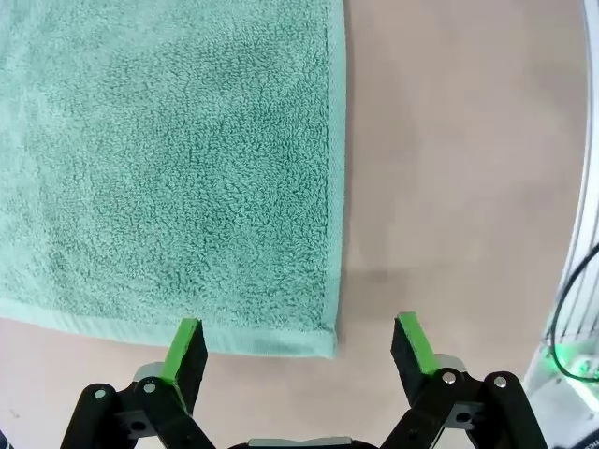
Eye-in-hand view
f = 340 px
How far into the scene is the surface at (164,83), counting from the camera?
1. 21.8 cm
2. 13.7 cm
2
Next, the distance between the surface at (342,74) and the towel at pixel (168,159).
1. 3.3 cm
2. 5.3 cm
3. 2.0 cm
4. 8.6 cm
4
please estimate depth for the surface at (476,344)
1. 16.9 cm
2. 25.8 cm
1
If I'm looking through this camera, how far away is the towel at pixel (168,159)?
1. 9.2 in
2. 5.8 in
2
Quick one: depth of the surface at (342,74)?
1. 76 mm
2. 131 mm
2
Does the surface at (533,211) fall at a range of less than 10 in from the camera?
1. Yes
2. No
1
